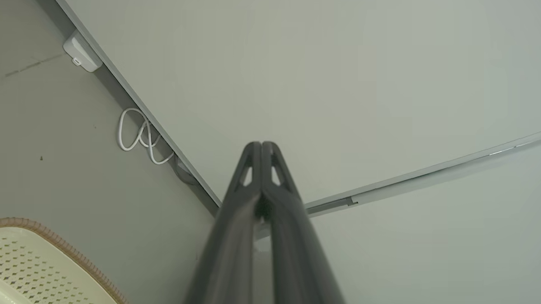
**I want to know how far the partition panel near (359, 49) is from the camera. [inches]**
roughly 25.4 in

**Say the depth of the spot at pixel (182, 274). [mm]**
roughly 794 mm

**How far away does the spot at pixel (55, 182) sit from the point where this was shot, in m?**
roughly 0.543 m

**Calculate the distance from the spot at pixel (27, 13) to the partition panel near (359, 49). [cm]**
roughly 78.5 cm

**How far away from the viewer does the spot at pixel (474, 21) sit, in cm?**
roughly 59.8 cm

